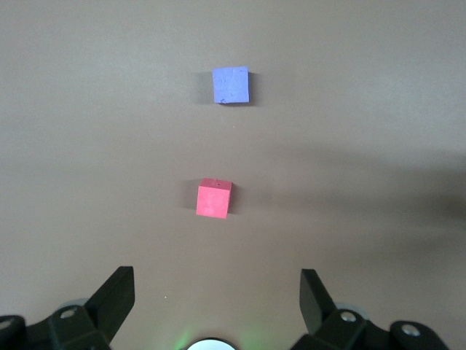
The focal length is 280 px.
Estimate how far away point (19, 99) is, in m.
0.571
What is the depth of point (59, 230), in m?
0.638
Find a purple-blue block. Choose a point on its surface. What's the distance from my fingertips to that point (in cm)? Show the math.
Where the fingertips would meet: at (217, 284), depth ≈ 16.4 cm
Purple-blue block: at (230, 79), depth ≈ 48.8 cm
Forward = object depth - fingertip depth = 48.8 - 16.4 = 32.4 cm
Right of the fingertips ≈ 0.2 cm
Down from the fingertips ≈ -23.2 cm
Distance = sqrt(forward^2 + right^2 + down^2) = sqrt(32.4^2 + 0.2^2 + (-23.2)^2) = 39.9 cm
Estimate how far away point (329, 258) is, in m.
0.626
